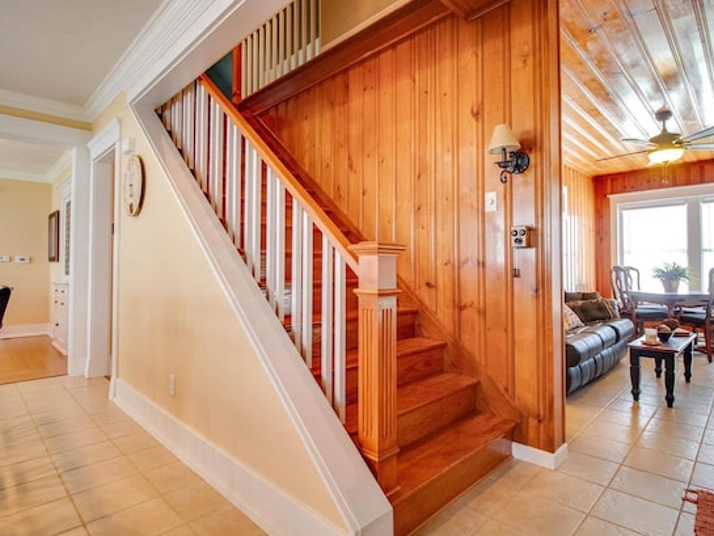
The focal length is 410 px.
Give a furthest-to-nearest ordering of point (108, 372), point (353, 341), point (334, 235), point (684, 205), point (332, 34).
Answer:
point (684, 205) > point (108, 372) > point (332, 34) > point (353, 341) > point (334, 235)

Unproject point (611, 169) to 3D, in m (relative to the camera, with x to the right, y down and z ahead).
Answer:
(4.33, -1.67, 6.74)

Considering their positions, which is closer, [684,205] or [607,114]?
[607,114]

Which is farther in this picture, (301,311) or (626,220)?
(626,220)

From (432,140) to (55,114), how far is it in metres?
3.71

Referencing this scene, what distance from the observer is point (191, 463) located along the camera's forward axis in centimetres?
233

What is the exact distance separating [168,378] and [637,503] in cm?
264

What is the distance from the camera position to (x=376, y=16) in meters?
2.83

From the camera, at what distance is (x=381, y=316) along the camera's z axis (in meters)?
1.55

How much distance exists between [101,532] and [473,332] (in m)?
2.05

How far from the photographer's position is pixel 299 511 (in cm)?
165

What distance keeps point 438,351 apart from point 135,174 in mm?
2509

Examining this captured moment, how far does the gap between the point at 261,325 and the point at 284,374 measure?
0.91ft

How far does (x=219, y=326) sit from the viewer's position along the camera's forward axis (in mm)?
2149

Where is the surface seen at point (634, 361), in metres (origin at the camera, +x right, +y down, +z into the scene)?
(2.25, 0.75, 3.20)

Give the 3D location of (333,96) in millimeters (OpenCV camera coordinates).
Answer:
(-194, -1458, 3477)

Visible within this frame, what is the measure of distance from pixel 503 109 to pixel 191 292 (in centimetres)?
209

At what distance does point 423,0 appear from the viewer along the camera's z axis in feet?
8.43

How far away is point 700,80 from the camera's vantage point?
349cm

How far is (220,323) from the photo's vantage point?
84.3 inches

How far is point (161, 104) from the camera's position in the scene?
10.3 feet

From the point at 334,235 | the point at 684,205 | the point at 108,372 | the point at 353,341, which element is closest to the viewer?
the point at 334,235

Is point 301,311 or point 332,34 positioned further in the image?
point 332,34
